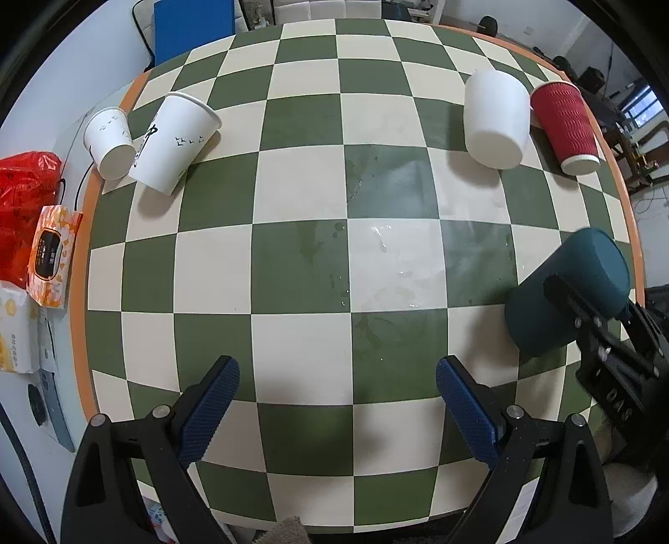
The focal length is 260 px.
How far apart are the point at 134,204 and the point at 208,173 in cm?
10.4

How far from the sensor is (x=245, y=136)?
8.49 inches

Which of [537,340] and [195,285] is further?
[195,285]

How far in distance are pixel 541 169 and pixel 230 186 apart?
34.5cm

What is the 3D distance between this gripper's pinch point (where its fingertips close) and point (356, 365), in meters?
0.071

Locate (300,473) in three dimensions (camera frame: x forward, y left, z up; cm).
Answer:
(18.4, 3.3, -17.0)

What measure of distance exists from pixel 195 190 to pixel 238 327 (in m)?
0.140

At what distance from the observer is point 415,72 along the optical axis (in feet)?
0.731

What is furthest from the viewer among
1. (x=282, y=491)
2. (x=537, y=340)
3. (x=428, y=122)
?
(x=428, y=122)

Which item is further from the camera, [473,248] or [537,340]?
[473,248]

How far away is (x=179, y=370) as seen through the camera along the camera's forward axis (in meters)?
0.195

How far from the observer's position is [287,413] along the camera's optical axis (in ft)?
0.625

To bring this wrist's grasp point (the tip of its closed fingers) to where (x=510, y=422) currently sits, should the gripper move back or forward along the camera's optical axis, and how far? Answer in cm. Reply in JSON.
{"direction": "back", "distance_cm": 6.9}

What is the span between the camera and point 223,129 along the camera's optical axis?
21.8 cm

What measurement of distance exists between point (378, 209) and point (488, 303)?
126mm

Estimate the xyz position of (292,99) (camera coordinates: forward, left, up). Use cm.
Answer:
(21.9, 4.7, 19.6)

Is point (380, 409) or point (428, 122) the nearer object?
point (380, 409)

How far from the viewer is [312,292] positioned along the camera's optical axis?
0.200 metres

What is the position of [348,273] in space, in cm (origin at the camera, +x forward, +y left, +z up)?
(20.1, -1.0, 0.9)

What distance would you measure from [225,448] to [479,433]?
21.9cm

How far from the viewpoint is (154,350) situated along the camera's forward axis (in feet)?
0.646

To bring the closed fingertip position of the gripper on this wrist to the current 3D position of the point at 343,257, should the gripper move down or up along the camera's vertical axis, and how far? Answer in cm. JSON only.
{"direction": "up", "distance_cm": 5.6}

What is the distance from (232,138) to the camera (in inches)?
8.50

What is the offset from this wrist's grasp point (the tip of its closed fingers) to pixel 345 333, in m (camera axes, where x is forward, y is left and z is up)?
(0.066, -0.008, -0.003)

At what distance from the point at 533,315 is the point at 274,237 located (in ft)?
0.701

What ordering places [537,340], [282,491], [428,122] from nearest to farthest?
[537,340], [282,491], [428,122]

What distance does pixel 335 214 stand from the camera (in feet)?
0.674
